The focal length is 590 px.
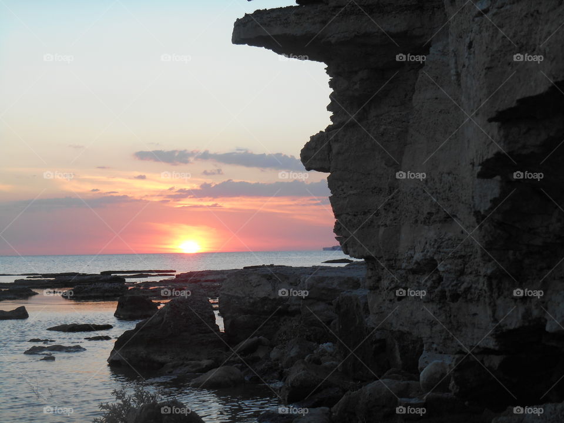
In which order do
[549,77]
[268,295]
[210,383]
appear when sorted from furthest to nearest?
[268,295]
[210,383]
[549,77]

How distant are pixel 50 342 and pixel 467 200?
21055mm

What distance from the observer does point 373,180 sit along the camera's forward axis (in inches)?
508

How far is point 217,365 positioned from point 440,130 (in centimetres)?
1137

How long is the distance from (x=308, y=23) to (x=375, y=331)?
688 cm

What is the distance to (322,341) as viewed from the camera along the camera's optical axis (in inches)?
761

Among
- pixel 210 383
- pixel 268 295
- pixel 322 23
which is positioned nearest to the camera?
pixel 322 23

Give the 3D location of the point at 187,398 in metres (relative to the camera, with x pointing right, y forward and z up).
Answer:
(-2.45, 15.34, -4.86)

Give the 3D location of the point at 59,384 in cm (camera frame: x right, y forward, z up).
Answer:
(-662, 1755, -513)

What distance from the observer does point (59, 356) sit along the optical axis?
22.2 meters

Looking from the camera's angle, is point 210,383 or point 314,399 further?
point 210,383

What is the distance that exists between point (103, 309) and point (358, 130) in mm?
32259

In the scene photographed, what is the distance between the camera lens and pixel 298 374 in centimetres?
1395

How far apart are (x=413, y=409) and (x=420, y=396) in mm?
532

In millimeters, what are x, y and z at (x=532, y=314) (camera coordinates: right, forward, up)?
(3810, 8992, -1568)

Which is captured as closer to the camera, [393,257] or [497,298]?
[497,298]

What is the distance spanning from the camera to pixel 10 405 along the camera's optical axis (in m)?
15.4

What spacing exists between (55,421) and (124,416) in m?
2.44

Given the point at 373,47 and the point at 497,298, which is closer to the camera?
the point at 497,298

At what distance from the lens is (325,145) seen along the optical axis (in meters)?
13.8

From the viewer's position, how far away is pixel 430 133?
11297 millimetres

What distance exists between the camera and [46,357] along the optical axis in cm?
2153

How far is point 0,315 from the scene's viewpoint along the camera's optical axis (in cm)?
3506
